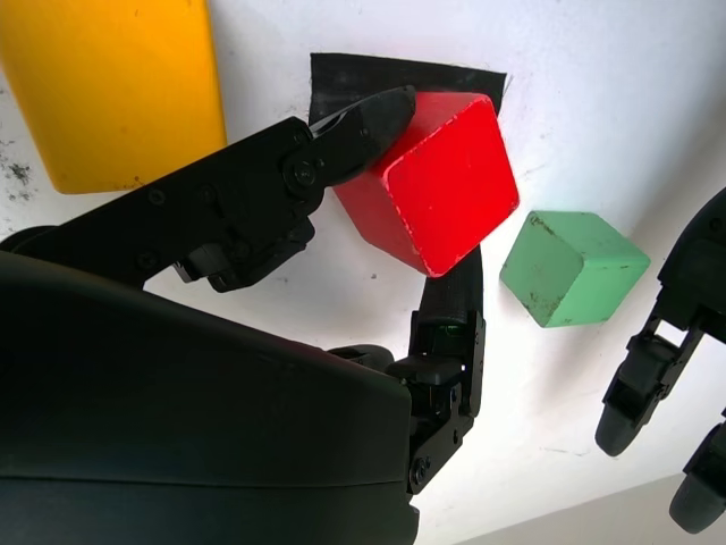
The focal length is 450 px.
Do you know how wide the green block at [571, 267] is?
68 millimetres

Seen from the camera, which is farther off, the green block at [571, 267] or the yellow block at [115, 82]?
The green block

